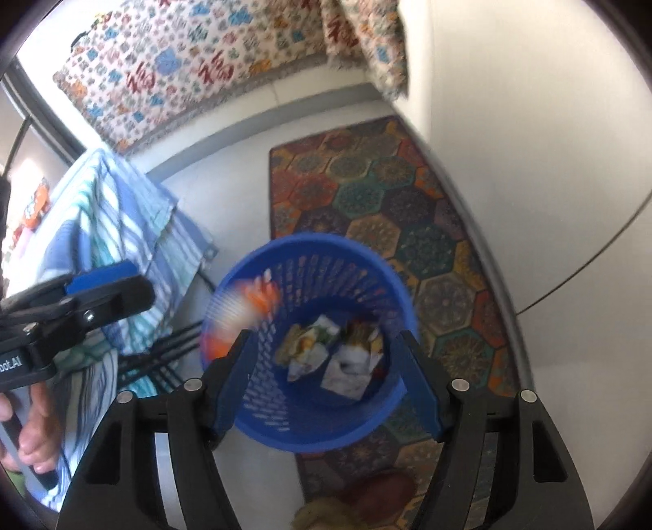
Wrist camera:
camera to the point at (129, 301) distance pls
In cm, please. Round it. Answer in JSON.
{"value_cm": 9}
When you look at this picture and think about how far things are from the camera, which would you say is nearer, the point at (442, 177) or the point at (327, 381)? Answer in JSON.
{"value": "point at (327, 381)"}
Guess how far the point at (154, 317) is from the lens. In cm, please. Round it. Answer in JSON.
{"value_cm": 31}
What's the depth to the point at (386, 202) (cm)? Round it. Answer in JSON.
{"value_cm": 62}
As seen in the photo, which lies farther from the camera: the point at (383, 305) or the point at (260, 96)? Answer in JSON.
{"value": "point at (260, 96)"}
